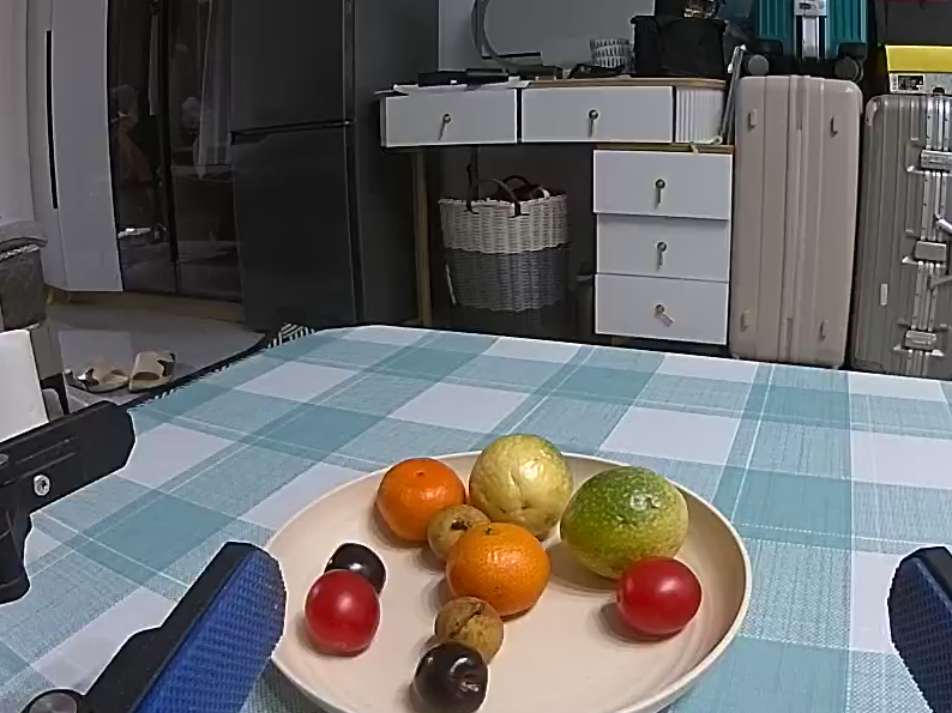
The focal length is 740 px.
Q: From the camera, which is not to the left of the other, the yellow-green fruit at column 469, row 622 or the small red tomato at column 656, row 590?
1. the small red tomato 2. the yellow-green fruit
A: 1
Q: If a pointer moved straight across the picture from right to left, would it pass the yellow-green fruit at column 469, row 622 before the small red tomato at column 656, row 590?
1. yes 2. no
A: 2
